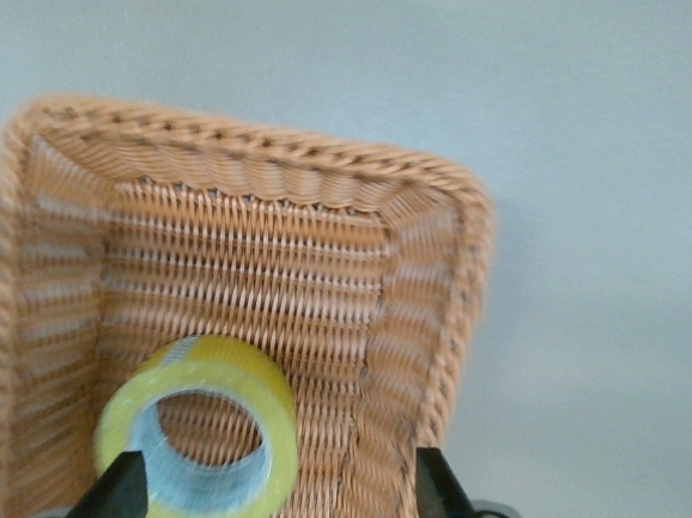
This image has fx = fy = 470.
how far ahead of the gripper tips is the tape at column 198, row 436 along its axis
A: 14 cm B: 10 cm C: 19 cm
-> A
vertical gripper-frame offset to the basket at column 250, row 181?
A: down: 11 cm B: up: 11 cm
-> B
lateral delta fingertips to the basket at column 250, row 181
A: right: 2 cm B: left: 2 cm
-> B
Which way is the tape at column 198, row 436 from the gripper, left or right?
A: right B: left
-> B
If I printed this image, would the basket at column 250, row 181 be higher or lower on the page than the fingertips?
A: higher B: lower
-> A
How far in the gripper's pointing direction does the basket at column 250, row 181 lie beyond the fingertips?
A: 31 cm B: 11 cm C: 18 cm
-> B
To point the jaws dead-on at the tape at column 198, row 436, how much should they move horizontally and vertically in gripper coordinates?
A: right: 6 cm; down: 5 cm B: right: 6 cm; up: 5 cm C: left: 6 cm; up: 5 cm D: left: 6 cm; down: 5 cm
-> D
